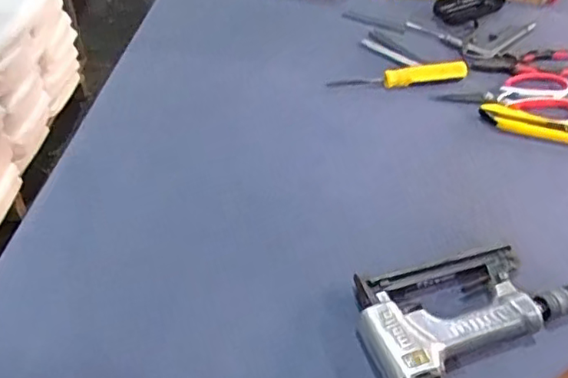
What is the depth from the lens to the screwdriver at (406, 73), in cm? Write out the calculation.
Edge pixels: (326, 86), (468, 68)
Physical size across the view ≈ 20.0 cm
Apparent size = √((468 − 326)² + (86 − 68)²) = 143 px
Focal length ≈ 590 px
Distance = focal length × physical size ÷ apparent size = 590 × 20.0 ÷ 143 = 82.5 cm
